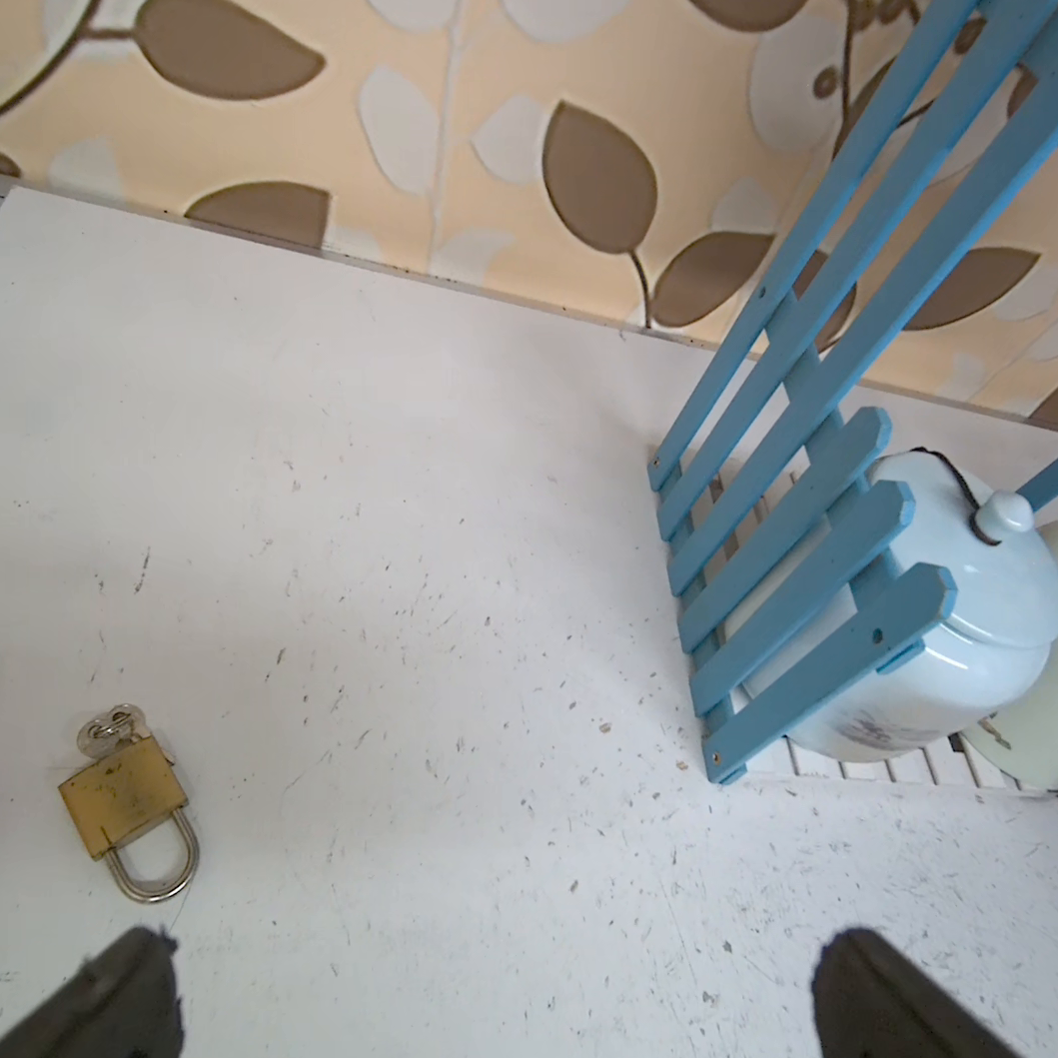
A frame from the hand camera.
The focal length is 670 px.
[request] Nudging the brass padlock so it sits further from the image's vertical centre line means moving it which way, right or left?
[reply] Left
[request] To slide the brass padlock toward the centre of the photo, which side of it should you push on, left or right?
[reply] Left
